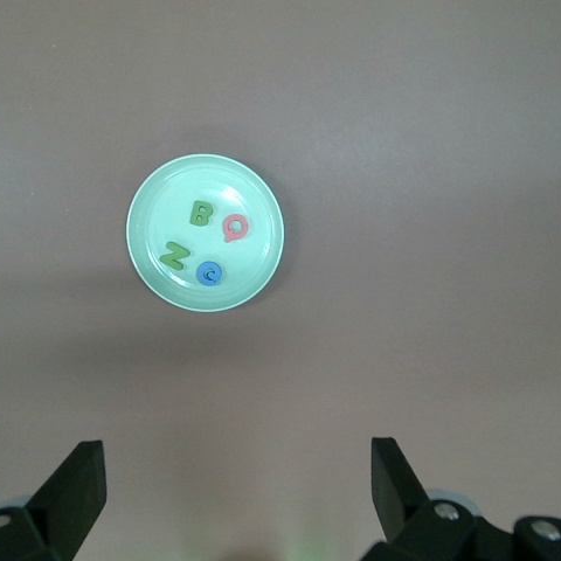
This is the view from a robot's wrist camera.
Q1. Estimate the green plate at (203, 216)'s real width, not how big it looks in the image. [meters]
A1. It measures about 0.198 m.

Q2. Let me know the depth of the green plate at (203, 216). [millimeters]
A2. Depth: 586 mm.

